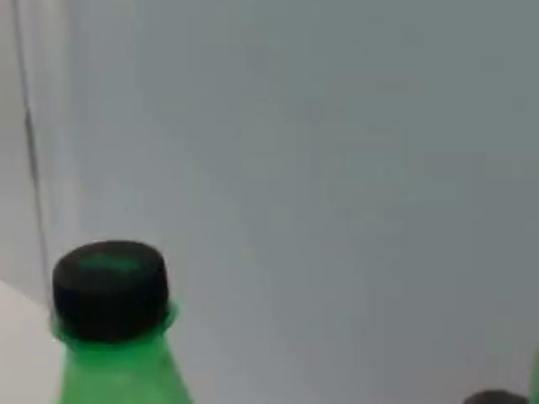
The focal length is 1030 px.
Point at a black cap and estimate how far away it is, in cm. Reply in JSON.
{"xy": [110, 288], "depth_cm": 26.8}
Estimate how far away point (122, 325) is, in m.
0.264
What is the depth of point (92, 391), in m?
0.269
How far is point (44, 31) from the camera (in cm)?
59.9
